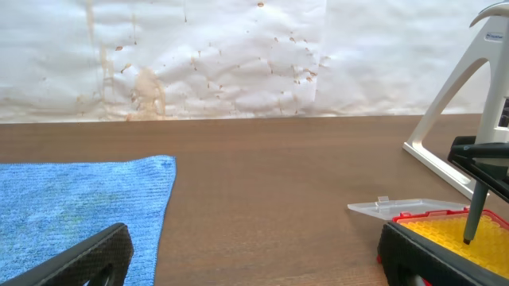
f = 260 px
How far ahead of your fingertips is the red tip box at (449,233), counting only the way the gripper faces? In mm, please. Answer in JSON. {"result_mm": 132}
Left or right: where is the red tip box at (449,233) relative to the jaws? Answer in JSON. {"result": "right"}
